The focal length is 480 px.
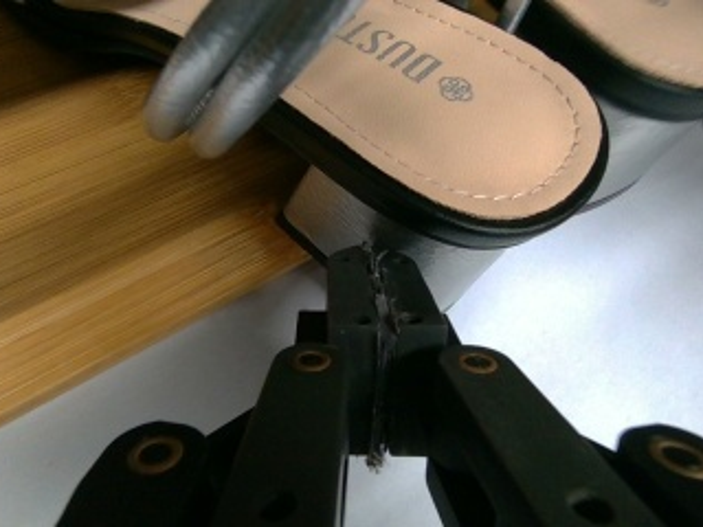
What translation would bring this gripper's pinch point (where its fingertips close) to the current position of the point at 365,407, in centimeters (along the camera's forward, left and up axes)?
(-3.3, 0.1, -1.7)

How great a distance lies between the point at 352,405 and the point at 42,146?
116mm

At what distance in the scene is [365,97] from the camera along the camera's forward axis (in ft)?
0.289

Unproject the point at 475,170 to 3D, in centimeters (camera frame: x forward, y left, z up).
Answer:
(8.4, -2.1, 1.6)

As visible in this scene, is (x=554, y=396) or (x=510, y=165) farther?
(x=554, y=396)

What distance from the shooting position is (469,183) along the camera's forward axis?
0.083 metres

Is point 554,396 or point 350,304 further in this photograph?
point 554,396

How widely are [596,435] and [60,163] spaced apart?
171 millimetres

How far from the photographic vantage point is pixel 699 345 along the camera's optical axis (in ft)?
0.520

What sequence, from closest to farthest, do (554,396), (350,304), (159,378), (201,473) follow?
(201,473) < (350,304) < (159,378) < (554,396)

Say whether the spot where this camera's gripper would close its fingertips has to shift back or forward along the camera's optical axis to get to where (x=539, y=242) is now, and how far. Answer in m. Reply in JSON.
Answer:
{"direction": "forward", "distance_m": 0.046}

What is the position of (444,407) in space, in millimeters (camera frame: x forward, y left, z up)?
(72, -14, -22)

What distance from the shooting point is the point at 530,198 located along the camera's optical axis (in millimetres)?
84

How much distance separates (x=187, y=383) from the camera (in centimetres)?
12.0

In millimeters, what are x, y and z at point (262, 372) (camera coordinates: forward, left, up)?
(126, 24, -29)

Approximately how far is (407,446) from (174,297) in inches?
2.73

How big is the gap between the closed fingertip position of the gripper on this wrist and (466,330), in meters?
0.043

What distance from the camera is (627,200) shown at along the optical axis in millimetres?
174

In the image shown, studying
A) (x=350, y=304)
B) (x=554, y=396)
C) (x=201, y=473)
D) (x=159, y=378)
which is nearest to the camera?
(x=201, y=473)

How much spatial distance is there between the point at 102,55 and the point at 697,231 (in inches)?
8.32

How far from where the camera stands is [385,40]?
0.096 meters

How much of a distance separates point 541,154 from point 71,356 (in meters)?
0.111

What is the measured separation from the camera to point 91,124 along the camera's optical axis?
0.136 meters

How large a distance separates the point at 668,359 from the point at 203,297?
0.471 feet

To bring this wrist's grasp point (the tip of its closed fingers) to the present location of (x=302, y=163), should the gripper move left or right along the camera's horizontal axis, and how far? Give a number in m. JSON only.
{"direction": "left", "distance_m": 0.019}

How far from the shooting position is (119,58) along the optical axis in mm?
146

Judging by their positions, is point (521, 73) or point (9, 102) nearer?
point (521, 73)
